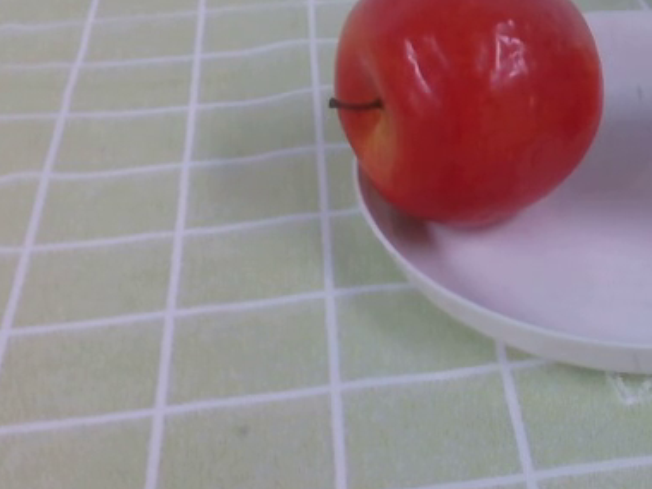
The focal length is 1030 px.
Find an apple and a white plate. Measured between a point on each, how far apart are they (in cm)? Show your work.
Apple: pixel (467, 100), depth ≈ 28.1 cm
White plate: pixel (628, 275), depth ≈ 31.8 cm
Gap across the image ≈ 6.8 cm
Depth gap = 31.8 − 28.1 = 3.7 cm
Total distance = √(gap across the image² + depth gap²) = √(6.8² + 3.7²) = 7.7 cm
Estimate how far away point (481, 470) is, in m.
0.267
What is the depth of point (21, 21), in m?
0.454
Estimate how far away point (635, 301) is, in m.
0.310
